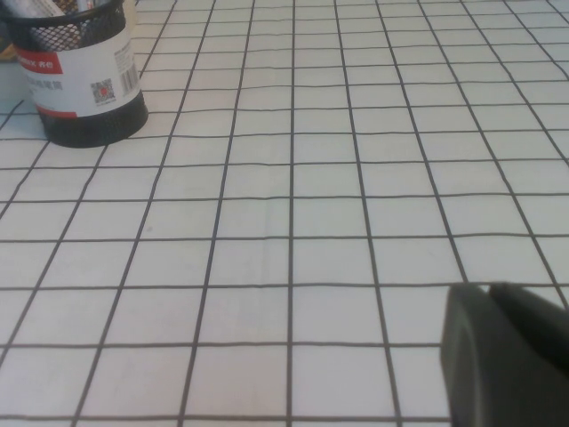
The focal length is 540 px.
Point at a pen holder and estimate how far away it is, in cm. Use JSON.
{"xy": [84, 84], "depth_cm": 39.3}
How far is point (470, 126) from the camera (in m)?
0.413
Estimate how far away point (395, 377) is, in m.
0.252
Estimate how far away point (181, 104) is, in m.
0.460
